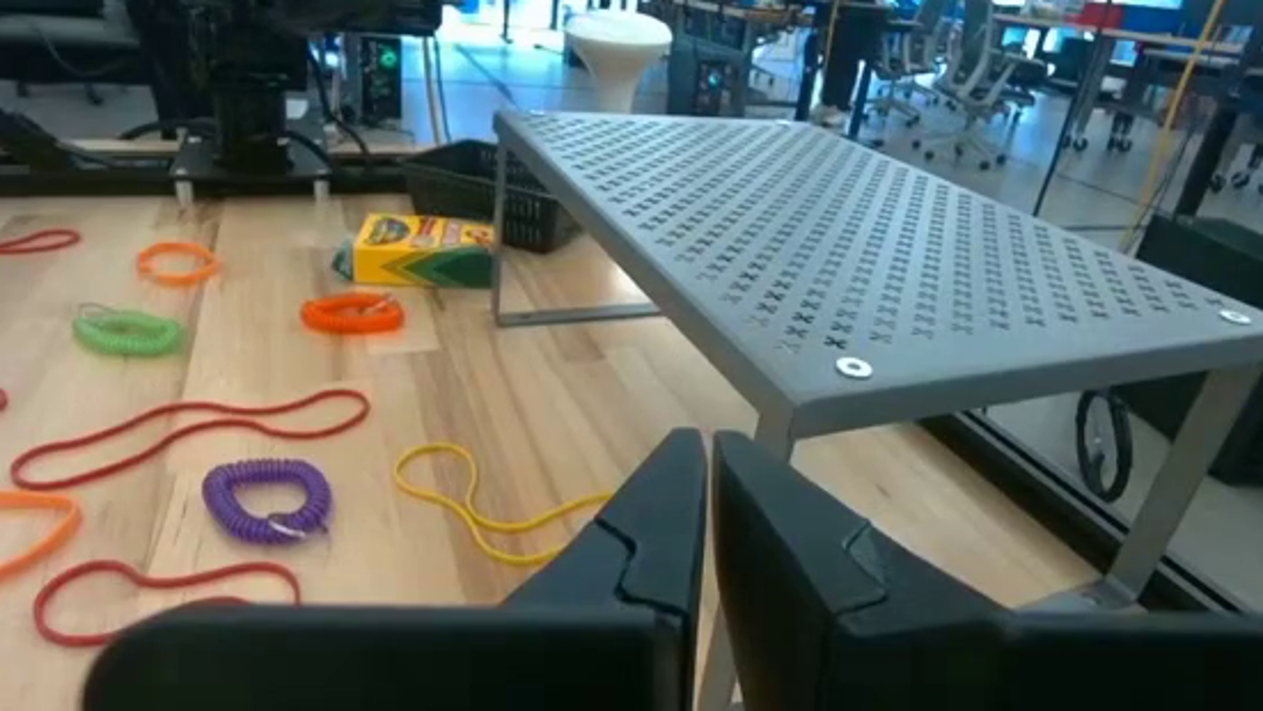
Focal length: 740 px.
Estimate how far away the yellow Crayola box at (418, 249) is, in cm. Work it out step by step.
True size ≈ 9.1 cm
Endpoints: (353, 247), (489, 253)
Size in pixels = √((489 - 353)² + (253 - 247)²) = 136 px
Distance = focal length · true size / size in pixels = 740 · 9.1 / 136 = 49.5 cm
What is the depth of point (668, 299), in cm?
23.6
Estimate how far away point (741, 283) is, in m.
0.24
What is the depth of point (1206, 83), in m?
2.49
